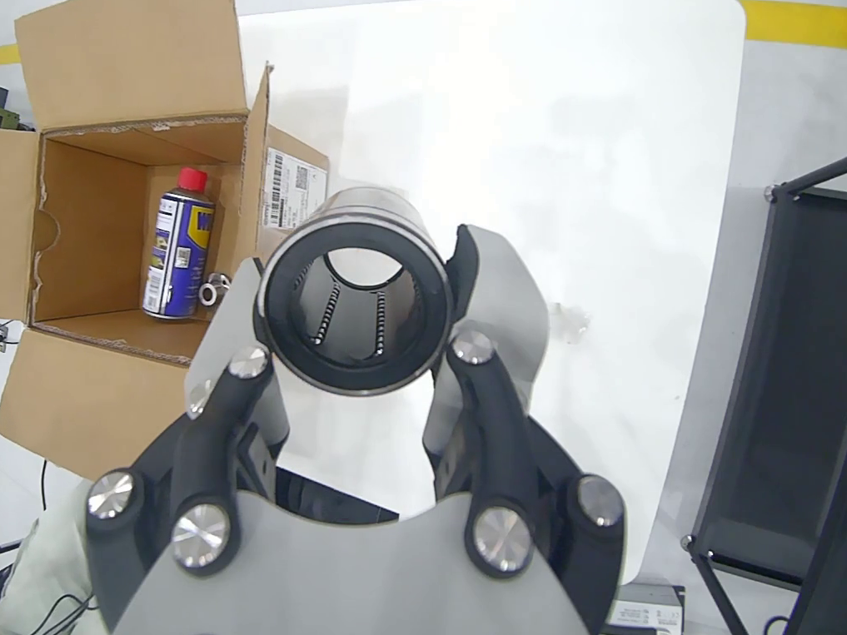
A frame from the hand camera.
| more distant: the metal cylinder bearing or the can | can |
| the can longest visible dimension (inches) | 8 |
